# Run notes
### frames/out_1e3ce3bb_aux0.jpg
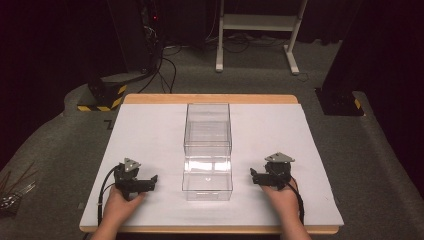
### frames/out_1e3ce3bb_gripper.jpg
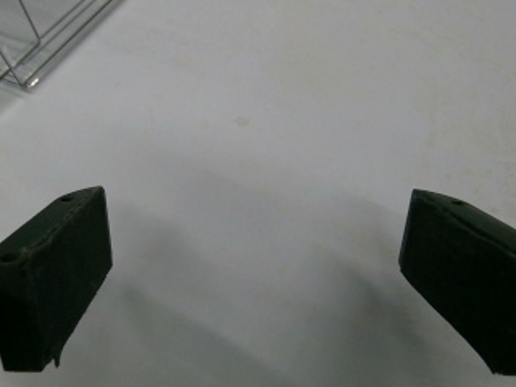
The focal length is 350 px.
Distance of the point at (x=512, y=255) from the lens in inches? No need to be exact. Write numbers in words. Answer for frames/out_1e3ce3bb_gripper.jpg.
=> Three inches
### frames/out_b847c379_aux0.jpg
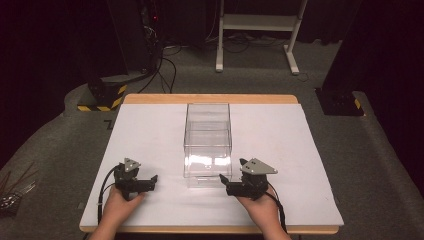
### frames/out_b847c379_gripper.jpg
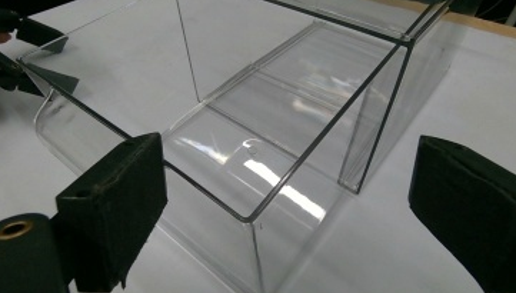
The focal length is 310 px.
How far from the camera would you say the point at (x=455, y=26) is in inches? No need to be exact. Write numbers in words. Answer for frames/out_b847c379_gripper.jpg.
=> Eight inches
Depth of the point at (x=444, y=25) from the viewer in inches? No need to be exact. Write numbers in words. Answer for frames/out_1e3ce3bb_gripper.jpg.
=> Seven inches
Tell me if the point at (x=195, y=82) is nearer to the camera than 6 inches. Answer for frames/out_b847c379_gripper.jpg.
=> No
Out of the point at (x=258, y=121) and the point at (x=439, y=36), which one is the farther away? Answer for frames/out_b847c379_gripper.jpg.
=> The point at (x=258, y=121)
